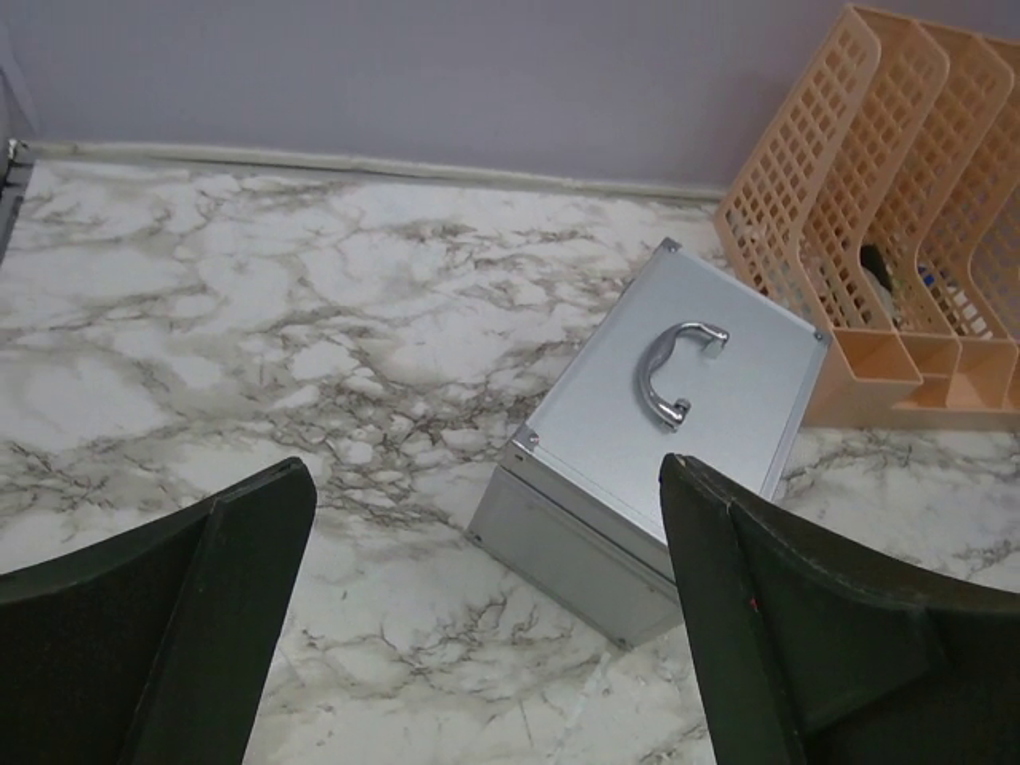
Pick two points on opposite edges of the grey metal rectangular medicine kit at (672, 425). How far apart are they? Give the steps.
Actual span ≈ 28.4 cm
Edges: (549, 593), (766, 299)
Span in pixels = √((766 − 549)² + (593 − 299)²) = 365 px
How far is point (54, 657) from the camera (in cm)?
6.5
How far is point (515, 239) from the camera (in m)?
0.71
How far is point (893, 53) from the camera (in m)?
0.64
